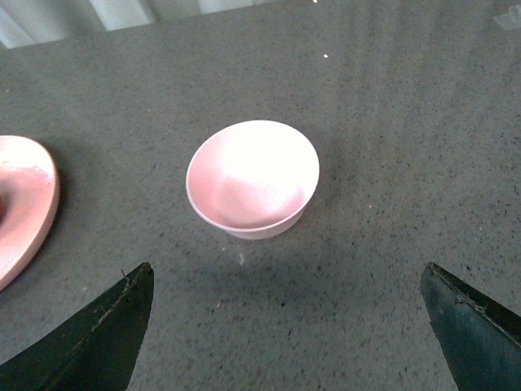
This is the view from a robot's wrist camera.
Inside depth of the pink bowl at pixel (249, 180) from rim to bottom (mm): 42 mm
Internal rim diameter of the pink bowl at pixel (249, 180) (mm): 114 mm
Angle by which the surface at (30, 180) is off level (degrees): 9°
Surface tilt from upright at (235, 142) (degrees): 24°
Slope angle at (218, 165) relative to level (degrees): 64°
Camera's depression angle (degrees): 56°
